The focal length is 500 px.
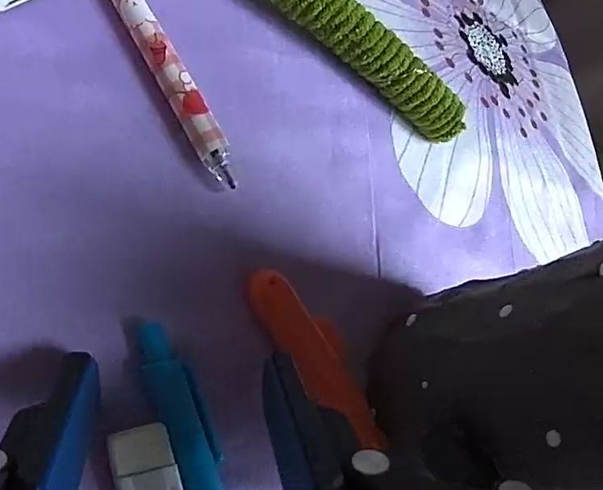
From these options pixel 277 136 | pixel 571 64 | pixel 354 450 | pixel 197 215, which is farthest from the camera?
pixel 571 64

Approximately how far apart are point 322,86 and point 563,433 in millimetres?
144

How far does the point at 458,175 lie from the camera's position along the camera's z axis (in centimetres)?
20.9

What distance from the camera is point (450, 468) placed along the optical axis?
11.8 centimetres

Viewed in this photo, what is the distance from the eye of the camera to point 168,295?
0.133 meters

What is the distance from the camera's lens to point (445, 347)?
13.2cm

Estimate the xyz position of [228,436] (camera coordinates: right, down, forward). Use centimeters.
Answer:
(-1.9, 5.3, 13.0)

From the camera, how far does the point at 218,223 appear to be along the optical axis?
147mm

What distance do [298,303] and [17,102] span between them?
103 mm

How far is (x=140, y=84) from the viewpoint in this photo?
0.481 feet

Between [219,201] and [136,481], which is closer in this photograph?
[136,481]

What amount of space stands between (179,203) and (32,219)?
0.142 feet

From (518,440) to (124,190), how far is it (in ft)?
0.406

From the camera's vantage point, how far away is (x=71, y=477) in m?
0.081

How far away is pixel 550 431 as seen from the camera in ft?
0.311

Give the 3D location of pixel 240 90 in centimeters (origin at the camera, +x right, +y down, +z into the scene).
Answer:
(-2.0, -5.3, 16.5)

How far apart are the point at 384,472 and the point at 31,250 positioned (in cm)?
10.2

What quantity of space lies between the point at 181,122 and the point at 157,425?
0.089 meters

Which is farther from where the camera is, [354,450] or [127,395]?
[127,395]

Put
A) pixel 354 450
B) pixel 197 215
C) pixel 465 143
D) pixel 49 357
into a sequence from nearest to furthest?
pixel 354 450 < pixel 49 357 < pixel 197 215 < pixel 465 143

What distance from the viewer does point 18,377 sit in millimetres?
107

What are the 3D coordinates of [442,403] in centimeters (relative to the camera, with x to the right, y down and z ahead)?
(3.9, 4.1, 12.5)
